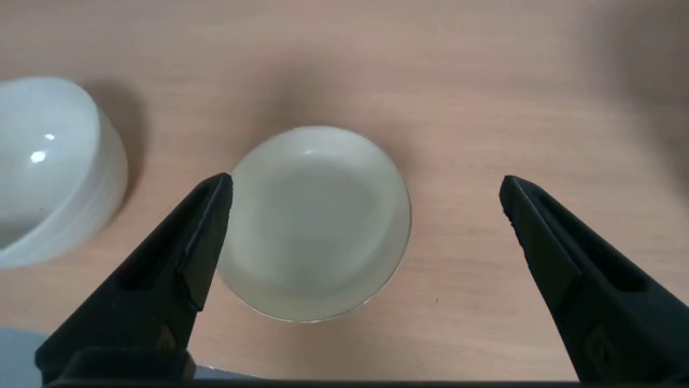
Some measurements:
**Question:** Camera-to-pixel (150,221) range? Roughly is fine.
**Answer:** About 33 centimeters from the camera.

